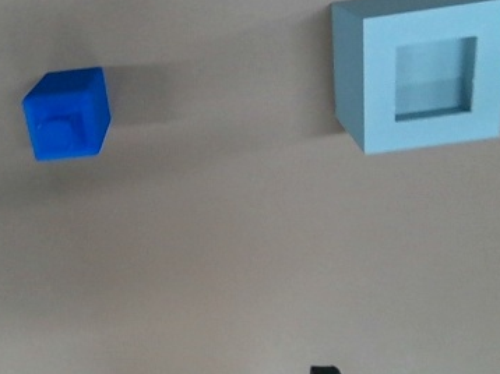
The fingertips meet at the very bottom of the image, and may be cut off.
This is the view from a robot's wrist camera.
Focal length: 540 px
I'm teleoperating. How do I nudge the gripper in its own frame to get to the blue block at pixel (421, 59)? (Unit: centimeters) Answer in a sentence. For the tool tip to get to the blue block at pixel (421, 59), move it 15.6 cm to the right, 10.5 cm up and 20.2 cm forward.
